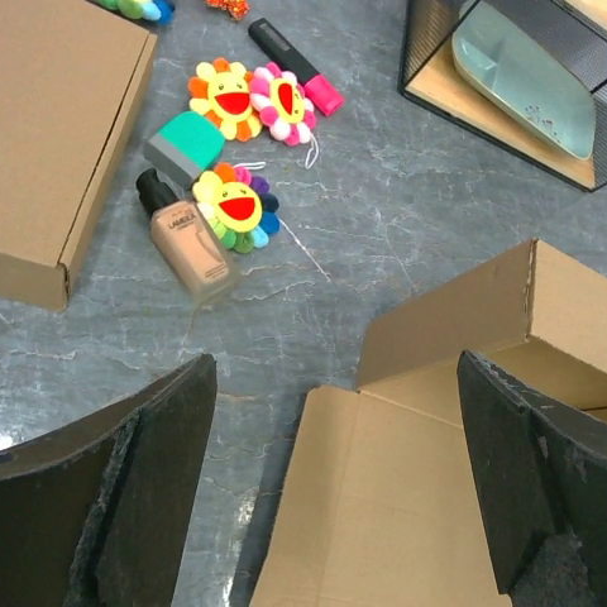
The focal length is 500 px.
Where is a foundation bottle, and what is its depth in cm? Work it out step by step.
Position in the image: (185, 239)
Opposite edges: (142, 175), (220, 292)
Apparent span = √((220 - 142)² + (292 - 175)²) = 141 px
Actual span ≈ 10.0 cm
Distance = focal length · actual span / apparent span = 500 · 10.0 / 141 = 35.5 cm
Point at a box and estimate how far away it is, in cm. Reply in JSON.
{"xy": [41, 85], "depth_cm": 28.9}
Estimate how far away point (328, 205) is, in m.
0.439
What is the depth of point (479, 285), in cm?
30.1
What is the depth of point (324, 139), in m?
0.458
